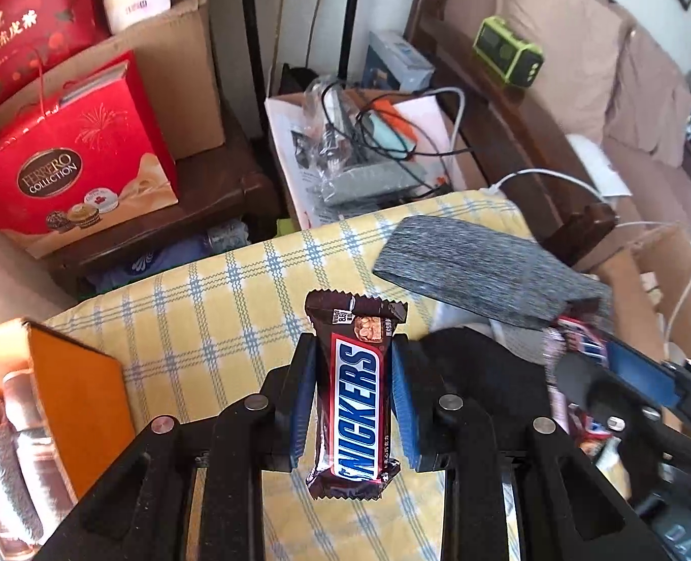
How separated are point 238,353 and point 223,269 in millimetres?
60

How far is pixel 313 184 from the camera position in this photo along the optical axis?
42.2 centimetres

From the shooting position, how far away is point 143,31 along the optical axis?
0.236 meters

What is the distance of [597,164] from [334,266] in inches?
26.02

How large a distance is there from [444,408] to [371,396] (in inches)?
1.36

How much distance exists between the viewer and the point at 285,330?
0.200 m

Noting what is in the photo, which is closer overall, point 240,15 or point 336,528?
point 336,528

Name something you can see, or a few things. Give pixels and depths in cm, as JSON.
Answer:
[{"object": "yellow checked cloth", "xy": [213, 306], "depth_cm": 19.8}]

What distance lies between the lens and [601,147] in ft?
2.189

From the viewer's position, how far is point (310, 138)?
1.447 ft

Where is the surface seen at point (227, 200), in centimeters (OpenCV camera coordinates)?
(-18.3, -12.2, 44.9)

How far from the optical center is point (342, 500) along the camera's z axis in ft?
0.521

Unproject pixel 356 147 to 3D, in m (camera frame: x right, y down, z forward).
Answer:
(0.015, -0.196, 0.433)

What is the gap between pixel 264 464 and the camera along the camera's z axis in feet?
0.218

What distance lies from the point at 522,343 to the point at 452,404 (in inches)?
6.31

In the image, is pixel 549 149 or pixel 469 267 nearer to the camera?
pixel 469 267

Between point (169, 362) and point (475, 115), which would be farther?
point (475, 115)

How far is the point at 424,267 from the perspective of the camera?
204 millimetres
